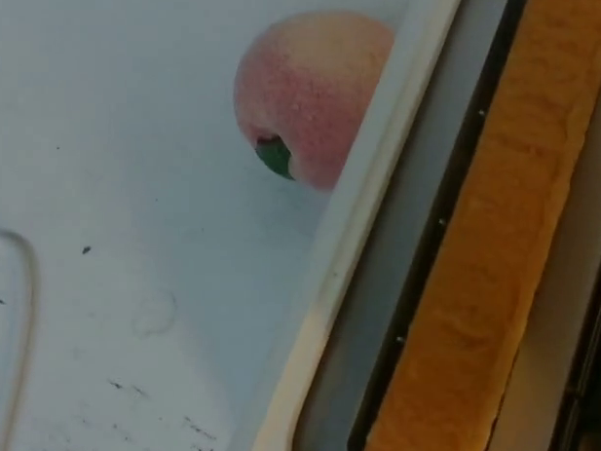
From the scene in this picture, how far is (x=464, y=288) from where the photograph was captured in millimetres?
146

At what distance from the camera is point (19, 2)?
1.801 ft

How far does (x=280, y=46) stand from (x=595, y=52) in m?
0.235

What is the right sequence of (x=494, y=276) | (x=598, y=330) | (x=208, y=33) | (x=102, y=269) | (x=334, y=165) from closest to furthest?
1. (x=494, y=276)
2. (x=598, y=330)
3. (x=334, y=165)
4. (x=102, y=269)
5. (x=208, y=33)

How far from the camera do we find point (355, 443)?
18.9 cm

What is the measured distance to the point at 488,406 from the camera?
0.462ft

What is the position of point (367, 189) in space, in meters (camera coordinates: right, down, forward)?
(0.016, -0.009, 0.209)

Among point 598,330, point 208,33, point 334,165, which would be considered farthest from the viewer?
point 208,33

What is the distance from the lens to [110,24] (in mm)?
517

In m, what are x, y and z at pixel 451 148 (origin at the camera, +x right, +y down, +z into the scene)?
(0.036, -0.018, 0.209)

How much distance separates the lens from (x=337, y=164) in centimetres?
35.9

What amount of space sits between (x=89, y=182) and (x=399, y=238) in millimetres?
301

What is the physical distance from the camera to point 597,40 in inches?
6.12

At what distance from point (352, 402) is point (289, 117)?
0.196 metres

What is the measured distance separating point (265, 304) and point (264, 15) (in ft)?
0.549

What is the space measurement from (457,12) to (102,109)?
0.303 meters

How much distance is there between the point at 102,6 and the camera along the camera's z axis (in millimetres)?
525

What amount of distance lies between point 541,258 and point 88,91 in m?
0.393

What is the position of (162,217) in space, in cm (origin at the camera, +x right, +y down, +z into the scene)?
(-6.7, -0.3, 44.8)

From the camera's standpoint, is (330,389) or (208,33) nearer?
(330,389)

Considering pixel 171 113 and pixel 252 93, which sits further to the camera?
pixel 171 113

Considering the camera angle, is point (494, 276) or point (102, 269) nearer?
point (494, 276)

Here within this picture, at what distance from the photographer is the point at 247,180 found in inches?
17.30
